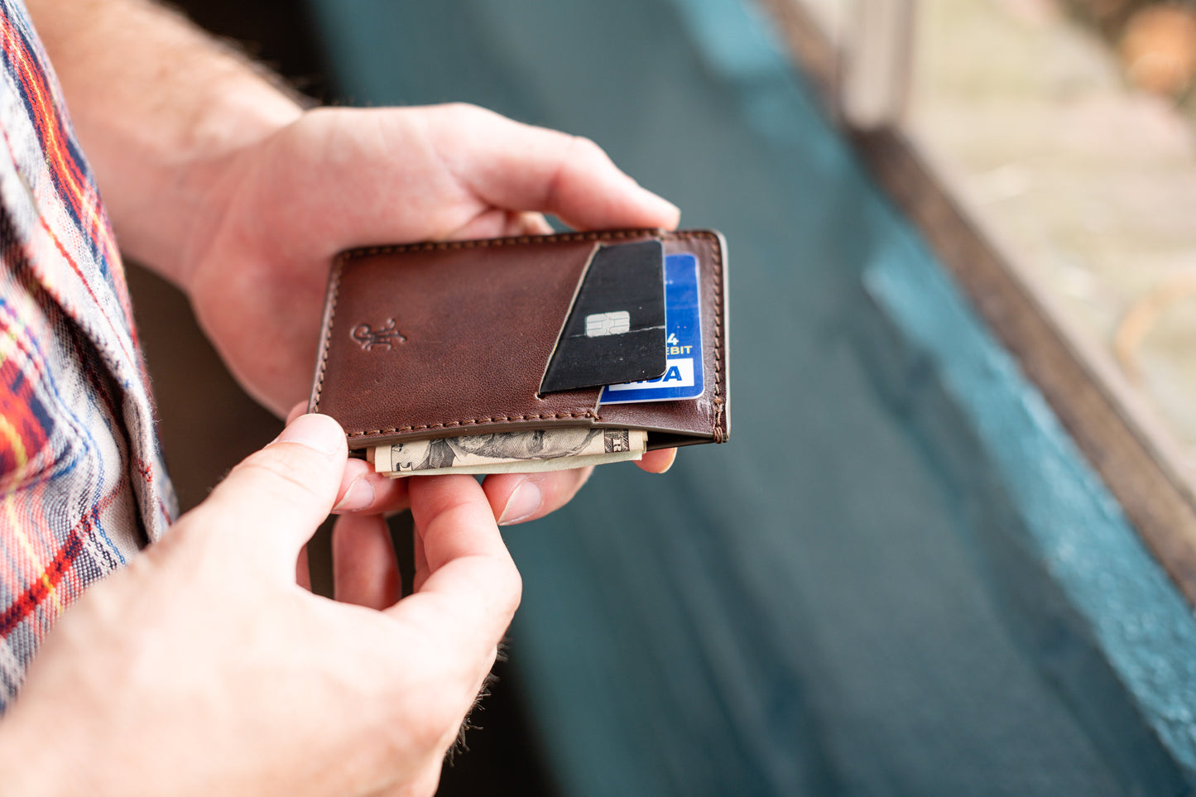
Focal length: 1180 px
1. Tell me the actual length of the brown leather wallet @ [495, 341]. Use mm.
102 mm
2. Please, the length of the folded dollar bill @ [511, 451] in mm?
67 mm
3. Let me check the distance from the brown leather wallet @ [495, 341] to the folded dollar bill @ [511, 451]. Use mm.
31 mm
